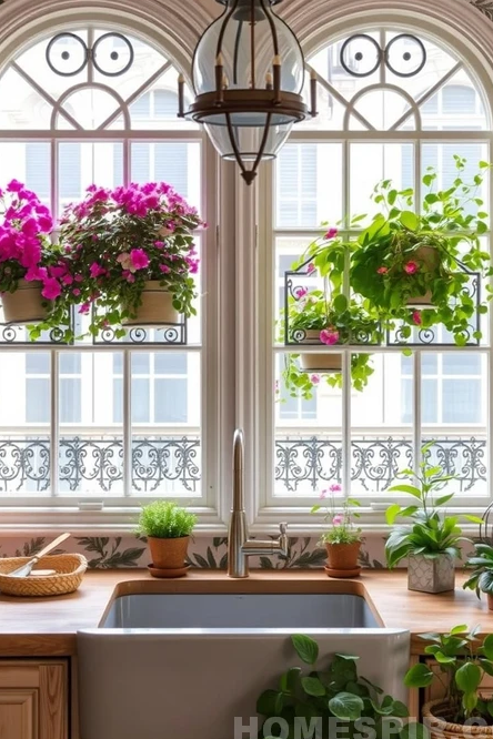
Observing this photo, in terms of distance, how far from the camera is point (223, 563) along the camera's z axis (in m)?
3.12

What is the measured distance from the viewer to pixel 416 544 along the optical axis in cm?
285

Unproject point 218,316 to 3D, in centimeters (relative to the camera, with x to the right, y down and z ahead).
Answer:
(-9, -16, 318)

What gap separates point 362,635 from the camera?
232cm

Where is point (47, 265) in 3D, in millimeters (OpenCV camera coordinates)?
(-593, -308, 3040)

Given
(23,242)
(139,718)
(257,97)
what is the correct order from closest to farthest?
(257,97), (139,718), (23,242)

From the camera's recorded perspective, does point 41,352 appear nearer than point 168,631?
No

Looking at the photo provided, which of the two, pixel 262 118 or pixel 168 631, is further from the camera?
pixel 168 631

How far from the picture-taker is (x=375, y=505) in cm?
318

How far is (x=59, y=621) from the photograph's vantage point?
247 cm

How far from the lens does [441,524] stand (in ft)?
10.1

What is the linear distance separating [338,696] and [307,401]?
1.18m

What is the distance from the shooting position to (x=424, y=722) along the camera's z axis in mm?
2345

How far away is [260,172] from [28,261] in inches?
30.6

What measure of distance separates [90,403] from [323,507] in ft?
2.64

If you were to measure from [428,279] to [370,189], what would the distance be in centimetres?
40

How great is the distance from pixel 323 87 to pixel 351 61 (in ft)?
0.39

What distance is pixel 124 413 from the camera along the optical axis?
322 cm

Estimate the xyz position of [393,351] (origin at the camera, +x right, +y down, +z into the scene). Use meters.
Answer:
(0.46, -0.06, 3.20)

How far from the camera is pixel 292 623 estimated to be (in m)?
2.92

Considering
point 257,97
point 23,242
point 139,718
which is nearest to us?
point 257,97

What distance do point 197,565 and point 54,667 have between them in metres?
0.80

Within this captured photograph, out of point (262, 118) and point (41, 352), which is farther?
point (41, 352)
